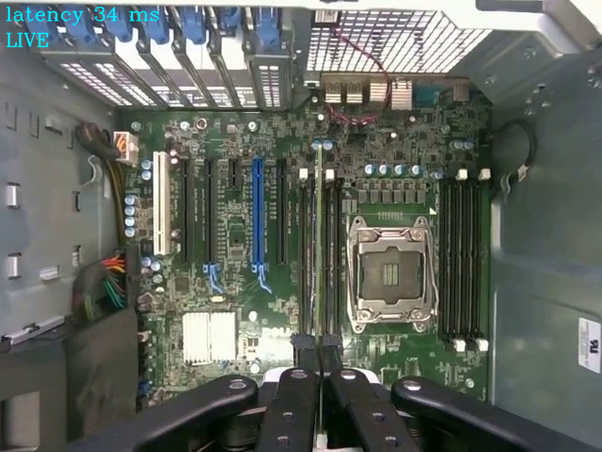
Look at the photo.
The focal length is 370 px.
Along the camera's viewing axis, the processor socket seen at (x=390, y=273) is 32.9 centimetres out.
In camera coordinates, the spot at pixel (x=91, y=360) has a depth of 23.2 centimetres.
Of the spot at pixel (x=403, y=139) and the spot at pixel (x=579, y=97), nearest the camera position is the spot at pixel (x=579, y=97).
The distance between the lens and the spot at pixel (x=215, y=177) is 32.4 centimetres.
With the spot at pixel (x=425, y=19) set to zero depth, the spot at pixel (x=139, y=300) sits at 10.0 centimetres.
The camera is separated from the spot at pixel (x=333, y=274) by 32.8 centimetres.
